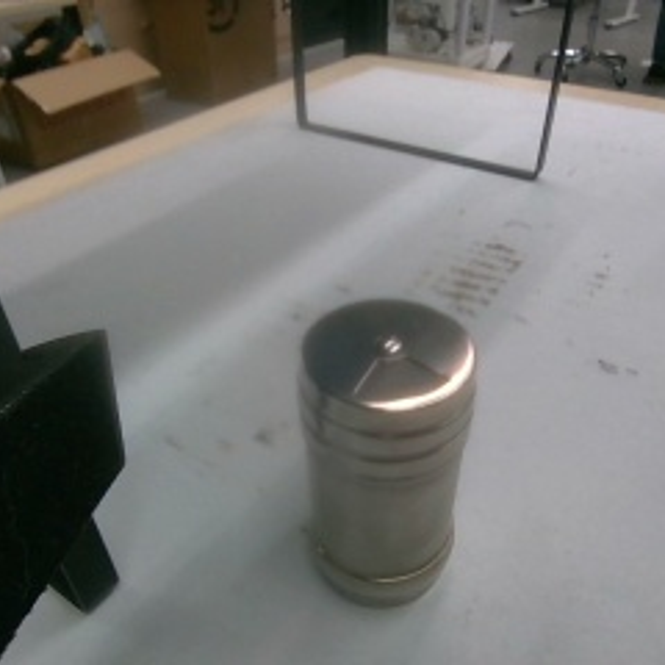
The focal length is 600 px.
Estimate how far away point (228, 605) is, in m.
0.17
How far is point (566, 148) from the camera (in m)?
0.45
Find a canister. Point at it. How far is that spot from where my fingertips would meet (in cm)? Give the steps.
Where the fingertips would meet: at (395, 373), depth ~ 11.4 cm
Canister: at (386, 447), depth ~ 12.8 cm
Forward = object depth - fingertip depth = 12.8 - 11.4 = 1.4 cm
Right of the fingertips ~ -0.1 cm
Down from the fingertips ~ 1.7 cm
Total distance = sqrt(forward**2 + right**2 + down**2) = sqrt(1.4**2 + (-0.1)**2 + 1.7**2) = 2.2 cm
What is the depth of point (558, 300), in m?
0.29
